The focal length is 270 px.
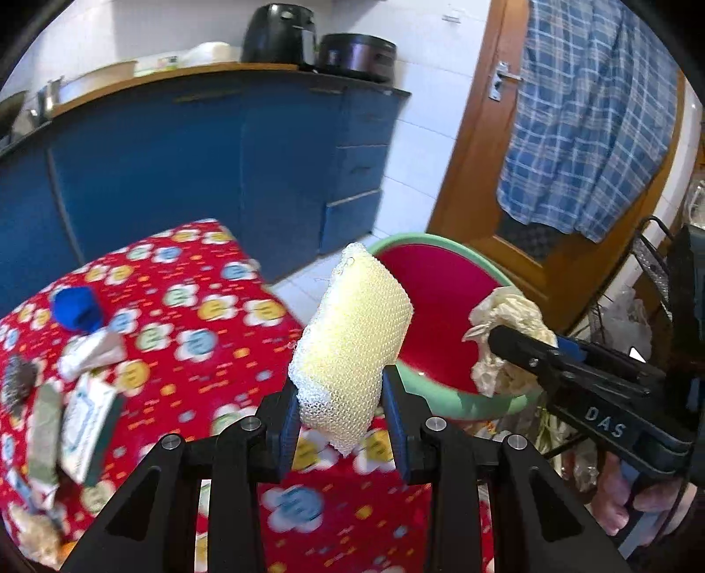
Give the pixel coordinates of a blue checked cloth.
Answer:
[591,110]

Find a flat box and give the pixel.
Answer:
[86, 426]

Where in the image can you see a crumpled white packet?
[93,355]

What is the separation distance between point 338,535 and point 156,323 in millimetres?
248

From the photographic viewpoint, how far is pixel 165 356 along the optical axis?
20.2 cm

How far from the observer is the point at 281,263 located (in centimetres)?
102.2

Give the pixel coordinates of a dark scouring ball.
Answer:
(18, 386)

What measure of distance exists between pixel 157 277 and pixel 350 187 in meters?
0.952

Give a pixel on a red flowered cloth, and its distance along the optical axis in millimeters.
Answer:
(212, 335), 228 millimeters

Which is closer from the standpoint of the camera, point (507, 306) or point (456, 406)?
point (507, 306)

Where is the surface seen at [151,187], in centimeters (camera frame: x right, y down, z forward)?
(-43.5, -25.3, 45.3)

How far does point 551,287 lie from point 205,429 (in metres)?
1.248

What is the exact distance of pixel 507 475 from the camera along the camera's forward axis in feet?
0.175

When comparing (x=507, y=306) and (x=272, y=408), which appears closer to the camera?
(x=272, y=408)

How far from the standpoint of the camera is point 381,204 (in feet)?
4.327

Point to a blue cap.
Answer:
(77, 309)

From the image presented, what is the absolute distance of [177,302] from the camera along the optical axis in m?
0.248

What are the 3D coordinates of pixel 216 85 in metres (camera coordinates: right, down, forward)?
(-0.290, -0.482, 0.412)

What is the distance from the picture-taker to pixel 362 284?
0.122 meters

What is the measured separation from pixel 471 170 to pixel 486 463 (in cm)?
113.1

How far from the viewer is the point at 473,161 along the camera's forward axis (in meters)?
0.893

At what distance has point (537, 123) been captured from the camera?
0.634 m

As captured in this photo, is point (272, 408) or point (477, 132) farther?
point (477, 132)
